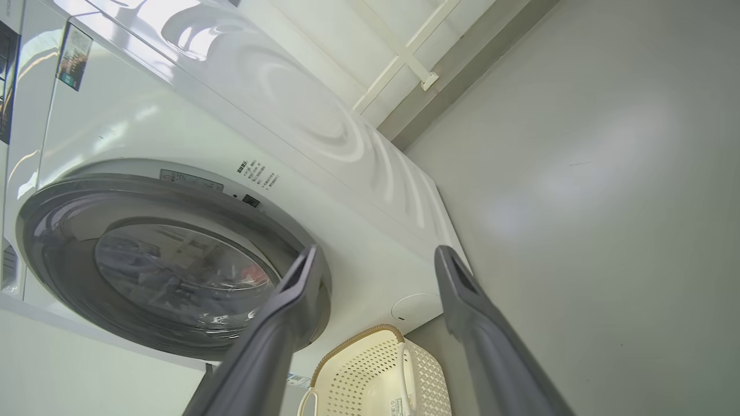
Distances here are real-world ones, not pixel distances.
The Euclidean distance from the point at (410, 124) to the point at (169, 152) measures 87.7cm.
The distance separating the point at (439, 200) and the point at (352, 100) is roughly 65.6cm.
The camera is separated from the point at (410, 124) by 107.9cm.
From the viewpoint, the point at (352, 100) is farther than the point at (439, 200) by approximately 43.3cm.
The distance between the lens and the point at (169, 152) is 34.1cm.
Depth-wise, of the point at (202, 177) and the point at (483, 132), the nearer is the point at (202, 177).
The point at (483, 132) lies at a distance from the point at (202, 177) of about 74.2cm.
